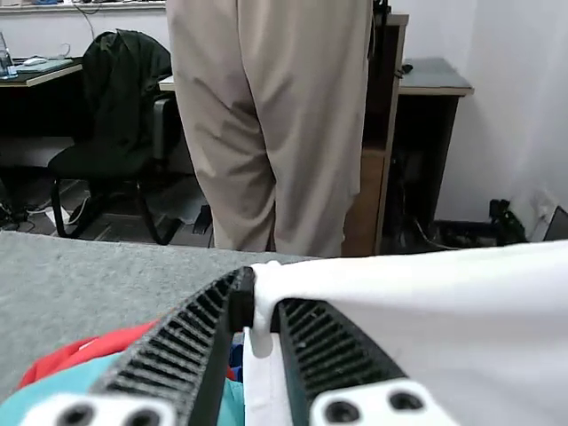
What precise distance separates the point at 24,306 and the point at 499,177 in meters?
1.556

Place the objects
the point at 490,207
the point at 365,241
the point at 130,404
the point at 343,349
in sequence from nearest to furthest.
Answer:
the point at 130,404, the point at 343,349, the point at 365,241, the point at 490,207

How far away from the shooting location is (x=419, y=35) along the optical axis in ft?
5.041

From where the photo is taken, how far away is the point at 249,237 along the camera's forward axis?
33.77 inches

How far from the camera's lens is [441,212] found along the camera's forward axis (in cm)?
164.3

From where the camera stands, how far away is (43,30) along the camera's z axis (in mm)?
1939

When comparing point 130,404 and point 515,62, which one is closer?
point 130,404

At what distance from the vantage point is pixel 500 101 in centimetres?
139.8

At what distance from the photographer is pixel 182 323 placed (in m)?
0.100

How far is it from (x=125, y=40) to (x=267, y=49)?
4.182ft

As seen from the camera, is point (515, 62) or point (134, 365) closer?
point (134, 365)

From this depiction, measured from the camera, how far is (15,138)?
2.035 m

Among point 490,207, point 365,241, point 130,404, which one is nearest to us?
point 130,404

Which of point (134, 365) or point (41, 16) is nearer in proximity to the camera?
point (134, 365)

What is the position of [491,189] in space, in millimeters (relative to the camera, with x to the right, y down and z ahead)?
(832, -79, 1540)

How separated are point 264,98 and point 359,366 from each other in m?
0.622

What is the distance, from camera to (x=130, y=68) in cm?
167.2

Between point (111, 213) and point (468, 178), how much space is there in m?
1.582

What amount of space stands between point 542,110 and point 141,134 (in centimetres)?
149.1

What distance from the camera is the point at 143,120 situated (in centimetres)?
173.2

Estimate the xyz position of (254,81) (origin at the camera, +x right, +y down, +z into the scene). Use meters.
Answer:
(-0.029, -0.210, 0.658)

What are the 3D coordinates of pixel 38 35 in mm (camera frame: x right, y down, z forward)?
(-1129, -847, 1952)

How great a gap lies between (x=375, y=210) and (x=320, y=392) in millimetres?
1165
